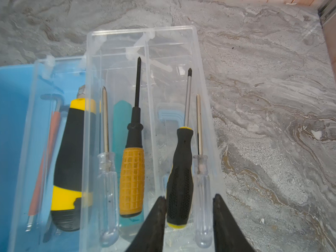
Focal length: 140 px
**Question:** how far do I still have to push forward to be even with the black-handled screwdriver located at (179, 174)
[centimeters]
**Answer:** Only counting the approach direction, the black-handled screwdriver located at (179, 174) is forward of the fingertip plane by 3.4 centimeters.

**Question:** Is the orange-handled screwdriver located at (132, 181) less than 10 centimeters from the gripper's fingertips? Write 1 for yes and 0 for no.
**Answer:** 1

